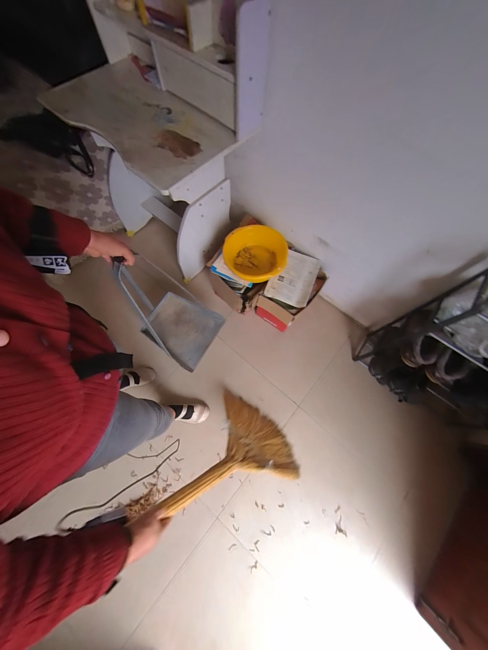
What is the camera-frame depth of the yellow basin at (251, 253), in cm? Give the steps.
Opposite edges: (222, 253), (288, 253)
Physical span parallel to the image plane ~ 32.4 cm
Apparent span = 288 - 222 = 66 px
Focal length ~ 230 px
Depth = focal length * physical span / apparent span = 230 * 32.4 / 66 = 112.9 cm
